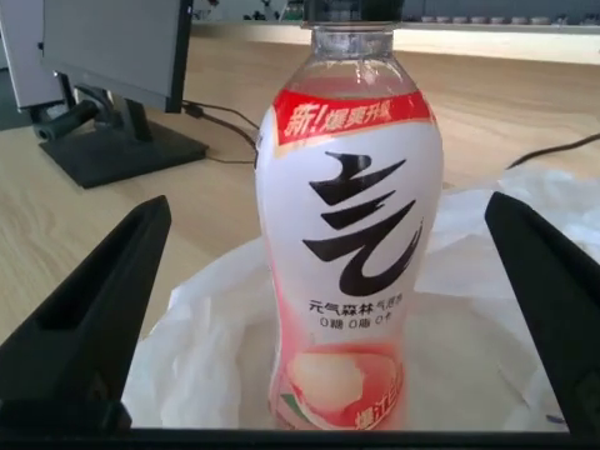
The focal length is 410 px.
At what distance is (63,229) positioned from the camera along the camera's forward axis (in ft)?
1.32

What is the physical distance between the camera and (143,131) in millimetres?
594

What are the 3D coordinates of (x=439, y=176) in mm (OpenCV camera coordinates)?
(45, -15, 132)

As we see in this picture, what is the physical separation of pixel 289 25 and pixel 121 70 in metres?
0.19

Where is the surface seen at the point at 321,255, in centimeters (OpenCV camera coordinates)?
(0.7, 1.0, 12.8)

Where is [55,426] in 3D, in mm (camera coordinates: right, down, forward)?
(-36, 29, 60)

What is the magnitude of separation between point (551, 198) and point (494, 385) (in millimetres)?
120

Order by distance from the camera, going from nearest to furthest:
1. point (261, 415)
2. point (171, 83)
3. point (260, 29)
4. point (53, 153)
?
point (261, 415) → point (171, 83) → point (260, 29) → point (53, 153)

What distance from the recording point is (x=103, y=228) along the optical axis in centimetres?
40.4

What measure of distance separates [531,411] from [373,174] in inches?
7.05

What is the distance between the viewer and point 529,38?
11.62 inches

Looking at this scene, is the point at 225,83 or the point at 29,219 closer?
the point at 29,219

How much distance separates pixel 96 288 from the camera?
0.285ft

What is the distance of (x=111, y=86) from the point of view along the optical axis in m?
0.49

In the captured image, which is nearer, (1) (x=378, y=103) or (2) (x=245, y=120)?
(1) (x=378, y=103)

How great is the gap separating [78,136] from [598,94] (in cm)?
65.9

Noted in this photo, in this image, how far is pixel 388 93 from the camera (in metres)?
0.12

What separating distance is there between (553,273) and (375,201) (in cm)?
4.7

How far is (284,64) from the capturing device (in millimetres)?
569

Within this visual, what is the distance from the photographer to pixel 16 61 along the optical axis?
93.1cm

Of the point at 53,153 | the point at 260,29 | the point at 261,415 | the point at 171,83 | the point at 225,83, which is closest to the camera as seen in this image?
the point at 261,415

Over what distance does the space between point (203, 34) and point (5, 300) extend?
0.39 m

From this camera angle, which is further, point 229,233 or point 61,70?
point 61,70
